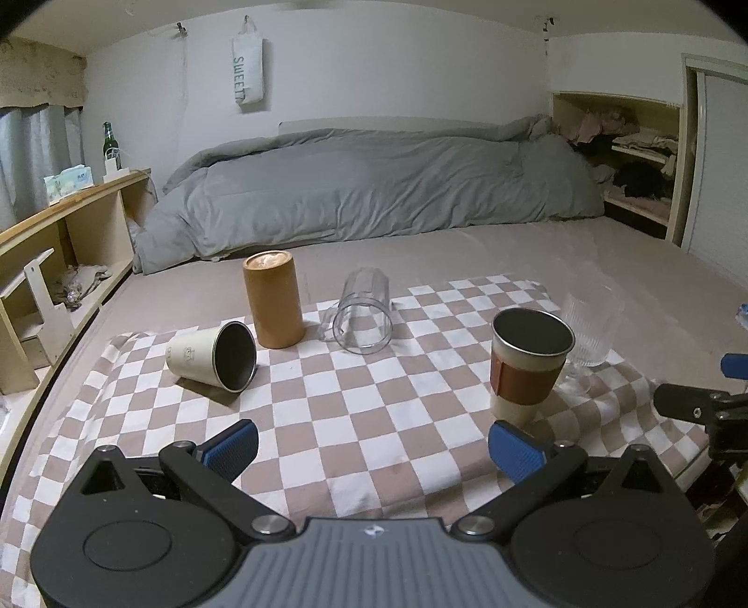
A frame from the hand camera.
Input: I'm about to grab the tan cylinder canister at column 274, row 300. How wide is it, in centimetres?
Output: 6.8 cm
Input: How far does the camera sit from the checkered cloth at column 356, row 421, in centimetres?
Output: 36.0 cm
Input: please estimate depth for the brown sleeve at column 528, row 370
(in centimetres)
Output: 29.1 cm
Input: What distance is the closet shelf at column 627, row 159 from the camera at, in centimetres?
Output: 129.9 cm
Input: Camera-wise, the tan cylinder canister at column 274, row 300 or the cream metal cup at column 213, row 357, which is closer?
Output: the cream metal cup
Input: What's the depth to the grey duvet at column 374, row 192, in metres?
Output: 1.086 m
